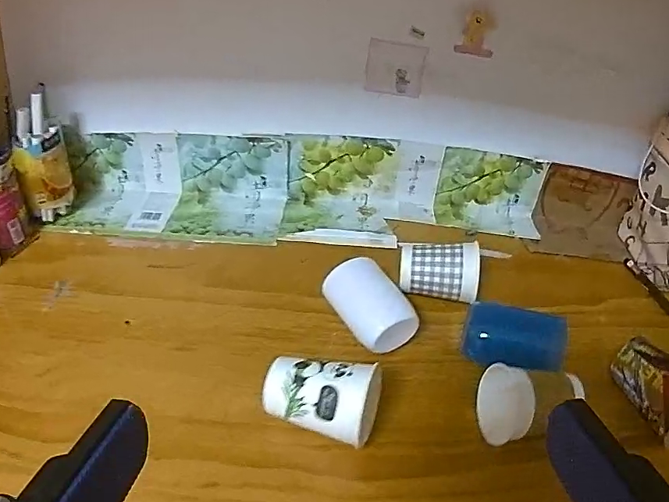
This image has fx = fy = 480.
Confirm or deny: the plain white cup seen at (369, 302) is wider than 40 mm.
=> Yes.
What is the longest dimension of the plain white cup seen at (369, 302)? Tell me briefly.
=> Around 101 mm, longest side.
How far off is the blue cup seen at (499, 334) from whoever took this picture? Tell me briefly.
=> The depth is 435 mm.
